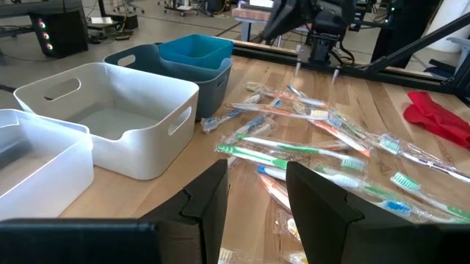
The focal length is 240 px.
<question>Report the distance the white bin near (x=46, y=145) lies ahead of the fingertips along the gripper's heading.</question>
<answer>Close to 0.171 m.</answer>
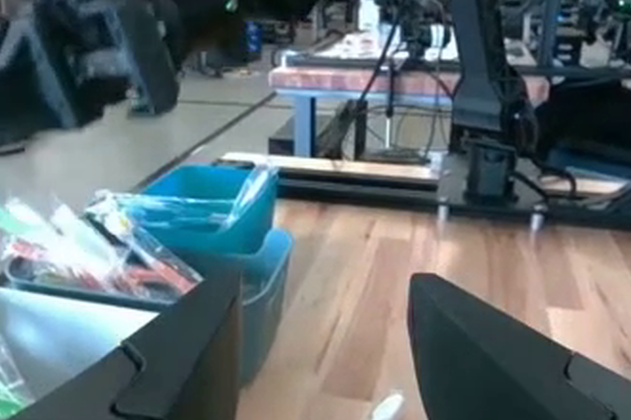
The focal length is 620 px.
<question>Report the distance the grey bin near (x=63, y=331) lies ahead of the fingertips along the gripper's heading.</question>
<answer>Close to 0.267 m.</answer>
